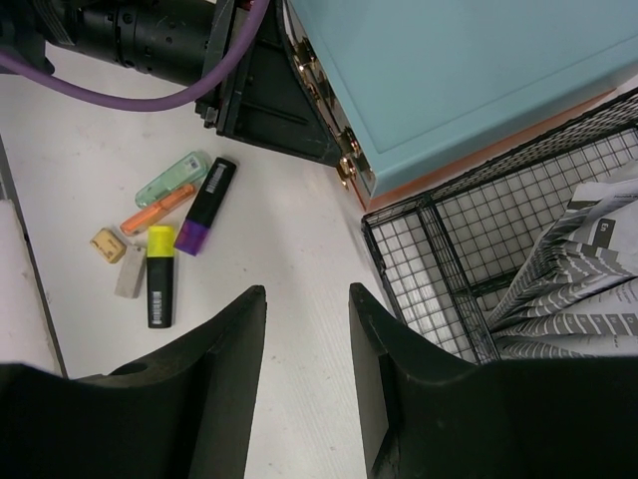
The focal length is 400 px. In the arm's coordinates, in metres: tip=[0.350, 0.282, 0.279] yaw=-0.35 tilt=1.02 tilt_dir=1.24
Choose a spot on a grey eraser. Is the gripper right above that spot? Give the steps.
Grey eraser: pixel (130, 279)
Going straight down, the gripper lands at: (326, 296)
Gap right in the picture ≈ -0.201 m
Gap up in the picture ≈ 0.019 m
Picture right, in the arm's axes = (cos(yaw), sin(yaw)) = (cos(-0.35), sin(-0.35)) = (0.939, -0.343)
Picture up, in the arm's axes = (-sin(yaw), cos(yaw)) = (0.343, 0.939)
Move = gap right × picture right + gap up × picture up = -0.201 × (0.939, -0.343) + 0.019 × (0.343, 0.939) = (-0.182, 0.087) m
Target = tip + move = (0.350, 0.282) + (-0.182, 0.087) = (0.168, 0.369) m
Distance to move = √((-0.182)² + 0.087²) = 0.202 m
Lined up (within 0.02 m)? 0.202 ≥ 0.02, so no
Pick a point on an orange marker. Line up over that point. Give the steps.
Orange marker: pixel (138, 224)
Going straight down, the gripper lands at: (326, 296)
Gap right in the picture ≈ -0.189 m
Gap up in the picture ≈ 0.075 m
Picture right, in the arm's axes = (cos(yaw), sin(yaw)) = (cos(-0.35), sin(-0.35)) = (0.939, -0.343)
Picture up, in the arm's axes = (-sin(yaw), cos(yaw)) = (0.343, 0.939)
Move = gap right × picture right + gap up × picture up = -0.189 × (0.939, -0.343) + 0.075 × (0.343, 0.939) = (-0.152, 0.135) m
Target = tip + move = (0.350, 0.282) + (-0.152, 0.135) = (0.198, 0.417) m
Distance to move = √((-0.152)² + 0.135²) = 0.203 m
Lined up already (within 0.02 m)? 0.203 ≥ 0.02, so no
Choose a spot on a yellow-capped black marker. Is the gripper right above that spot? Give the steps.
Yellow-capped black marker: pixel (160, 261)
Going straight down, the gripper lands at: (326, 296)
Gap right in the picture ≈ -0.167 m
Gap up in the picture ≈ 0.037 m
Picture right, in the arm's axes = (cos(yaw), sin(yaw)) = (cos(-0.35), sin(-0.35)) = (0.939, -0.343)
Picture up, in the arm's axes = (-sin(yaw), cos(yaw)) = (0.343, 0.939)
Move = gap right × picture right + gap up × picture up = -0.167 × (0.939, -0.343) + 0.037 × (0.343, 0.939) = (-0.144, 0.092) m
Target = tip + move = (0.350, 0.282) + (-0.144, 0.092) = (0.206, 0.374) m
Distance to move = √((-0.144)² + 0.092²) = 0.171 m
Lined up (within 0.02 m)? 0.171 ≥ 0.02, so no
